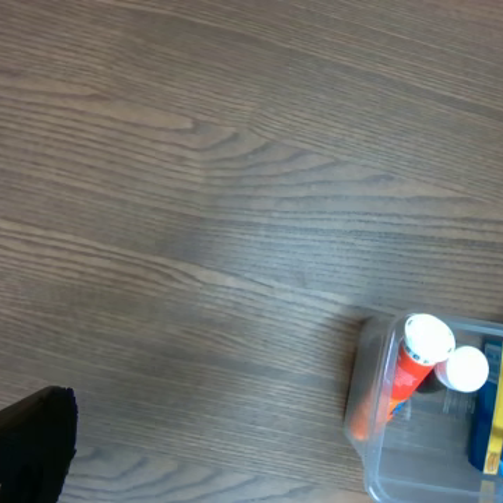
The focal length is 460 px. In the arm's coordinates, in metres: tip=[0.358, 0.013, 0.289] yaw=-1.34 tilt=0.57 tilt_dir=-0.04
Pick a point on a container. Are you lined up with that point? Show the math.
Container: pixel (415, 449)
Going straight down, the gripper lands at: (228, 321)
Error right in the image ≈ 0.168 m
Error up in the image ≈ -0.113 m
Image right, in the arm's axes = (cos(yaw), sin(yaw)) = (cos(-1.34), sin(-1.34)) = (0.229, -0.973)
Image up, in the arm's axes = (-sin(yaw), cos(yaw)) = (0.973, 0.229)
Move = error right · image right + error up · image up = 0.168 · (0.229, -0.973) + (-0.113) · (0.973, 0.229) = (-0.071, -0.189) m
Target = tip + move = (0.358, 0.013) + (-0.071, -0.189) = (0.287, -0.176) m
Distance to move = √((-0.071)² + (-0.189)²) = 0.202 m
Lined up (within 0.02 m)? 0.202 ≥ 0.02, so no
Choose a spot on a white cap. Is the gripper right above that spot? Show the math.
White cap: pixel (461, 372)
Going straight down, the gripper lands at: (228, 321)
Error right in the image ≈ 0.146 m
Error up in the image ≈ -0.025 m
Image right, in the arm's axes = (cos(yaw), sin(yaw)) = (cos(-1.34), sin(-1.34)) = (0.229, -0.973)
Image up, in the arm's axes = (-sin(yaw), cos(yaw)) = (0.973, 0.229)
Move = error right · image right + error up · image up = 0.146 · (0.229, -0.973) + (-0.025) · (0.973, 0.229) = (0.009, -0.148) m
Target = tip + move = (0.358, 0.013) + (0.009, -0.148) = (0.367, -0.135) m
Distance to move = √(0.009² + (-0.148)²) = 0.148 m
Lined up (within 0.02 m)? 0.148 ≥ 0.02, so no
